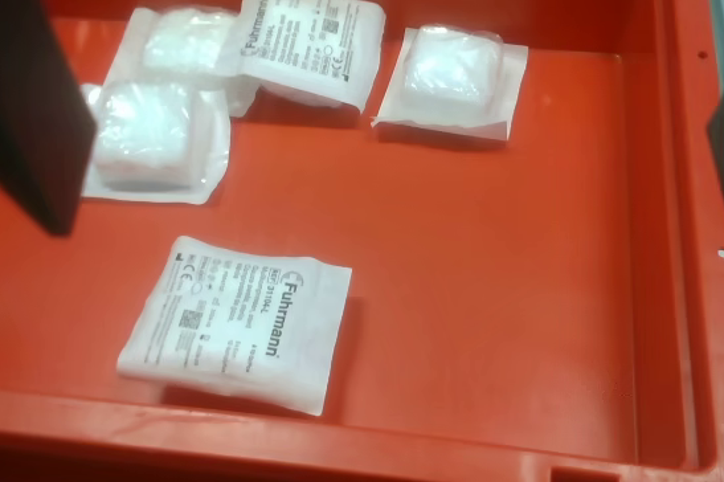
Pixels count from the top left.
How wide must the gripper open to fit around the white bandage packet at 455,81? Reply in plain English.
Probably around 0.07m.
what depth is the white bandage packet at 455,81 at
Reply in plain English.
It's roughly 0.42m from the lens.
